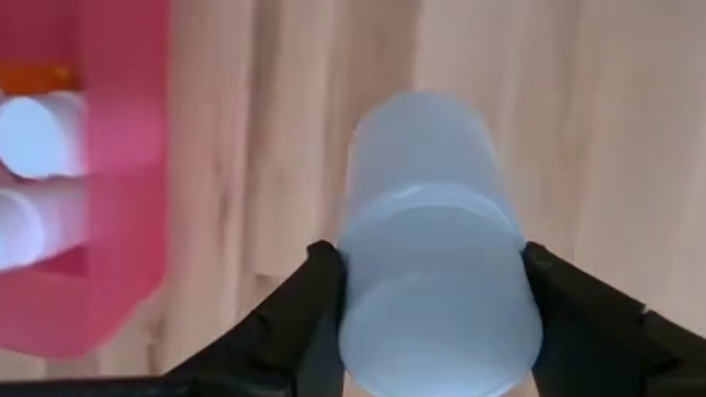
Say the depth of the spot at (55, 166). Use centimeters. 23.7 cm.
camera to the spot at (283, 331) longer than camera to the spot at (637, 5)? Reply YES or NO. NO.
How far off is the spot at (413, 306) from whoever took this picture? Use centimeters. 8.5 cm.
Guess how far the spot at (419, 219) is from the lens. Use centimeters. 9.3 cm.
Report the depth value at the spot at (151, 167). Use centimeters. 29.3 cm.
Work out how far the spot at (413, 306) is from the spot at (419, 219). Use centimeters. 1.6 cm.
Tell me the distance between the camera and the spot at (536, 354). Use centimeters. 8.9 cm.
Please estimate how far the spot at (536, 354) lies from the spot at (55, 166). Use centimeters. 22.4 cm.
